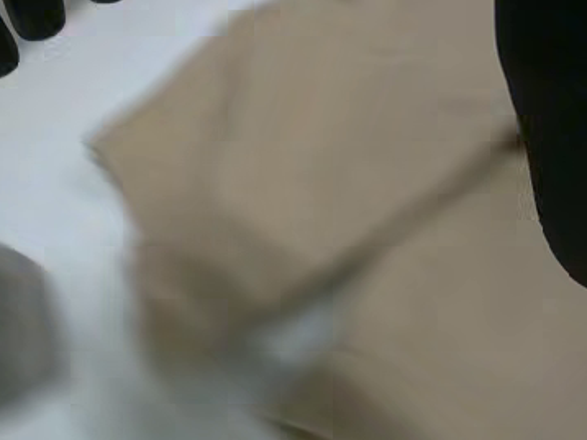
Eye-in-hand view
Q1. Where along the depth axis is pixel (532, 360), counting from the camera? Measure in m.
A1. Estimated at 0.239 metres.

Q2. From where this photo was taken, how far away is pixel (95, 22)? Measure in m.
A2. I'd estimate 0.614 metres.

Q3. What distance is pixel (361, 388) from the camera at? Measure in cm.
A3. I'd estimate 24.9 centimetres.

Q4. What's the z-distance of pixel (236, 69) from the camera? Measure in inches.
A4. About 16.9 inches.

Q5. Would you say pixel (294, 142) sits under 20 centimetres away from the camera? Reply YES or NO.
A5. NO

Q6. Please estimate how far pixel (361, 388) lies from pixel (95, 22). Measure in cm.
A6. Looks like 49.7 centimetres.

